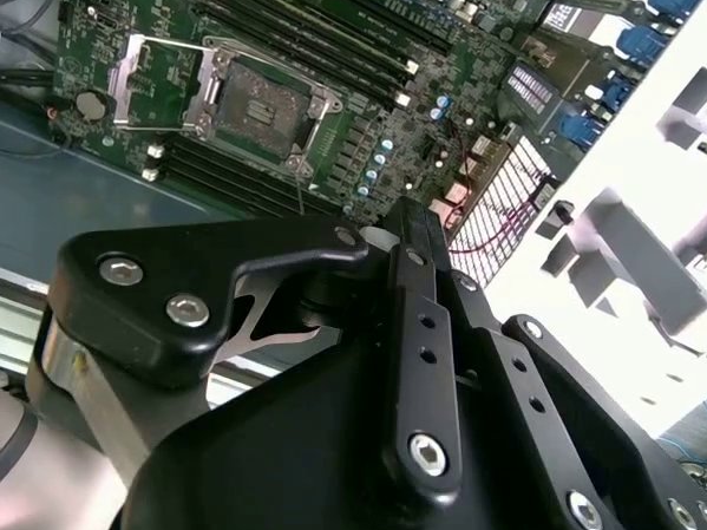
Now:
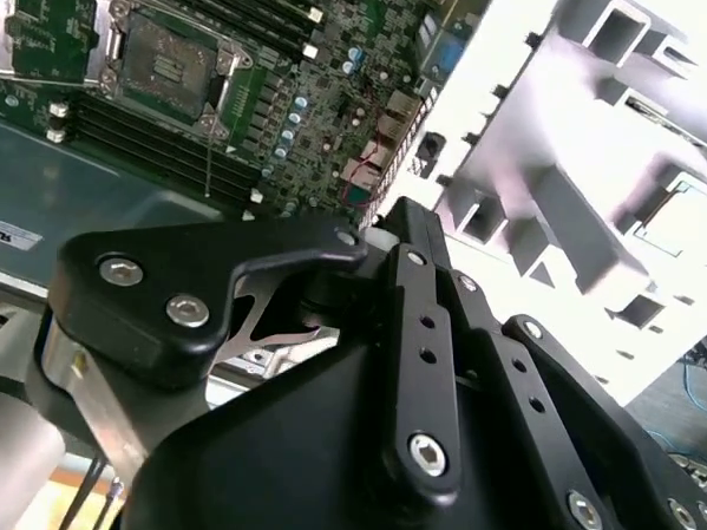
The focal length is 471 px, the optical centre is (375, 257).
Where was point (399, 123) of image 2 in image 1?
[481, 165]
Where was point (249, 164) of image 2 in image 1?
[330, 200]
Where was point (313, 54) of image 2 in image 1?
[405, 103]
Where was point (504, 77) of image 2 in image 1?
hidden
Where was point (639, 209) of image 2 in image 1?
[699, 243]
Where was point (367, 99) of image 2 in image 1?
[450, 142]
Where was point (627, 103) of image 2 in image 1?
[699, 147]
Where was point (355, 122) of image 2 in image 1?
[439, 163]
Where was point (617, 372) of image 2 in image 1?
[665, 394]
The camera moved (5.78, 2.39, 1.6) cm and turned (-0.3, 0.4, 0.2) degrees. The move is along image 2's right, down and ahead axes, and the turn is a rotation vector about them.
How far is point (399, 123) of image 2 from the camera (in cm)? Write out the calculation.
Same point in image 1: (481, 165)
Lens distortion: small
Without the rotation = (481, 165) rotated by (0.3, -0.4, -0.2) degrees = (477, 162)
Shift in x = 477 - 399 = 78 px
Pixels from centre = 477 - 375 = 102 px
Depth = (focal length · move right - pixels from centre · move ahead) / shift = (471 · 5.78 - 102 · 1.6) / 78 = (2722.38 - 163.2) / 78 = 2559.18 / 78 = 32.8 cm
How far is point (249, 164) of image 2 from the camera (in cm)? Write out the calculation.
Same point in image 1: (330, 200)
Lens distortion: small
Without the rotation = (330, 200) rotated by (0.3, -0.4, -0.2) degrees = (326, 198)
Shift in x = 326 - 249 = 77 px
Pixels from centre = 326 - 375 = -49 px
Depth = (focal length · move right - pixels from centre · move ahead) / shift = (471 · 5.78 - (-49) · 1.6) / 77 = (2722.38 - (-78.4)) / 77 = 2800.78 / 77 = 36.4 cm
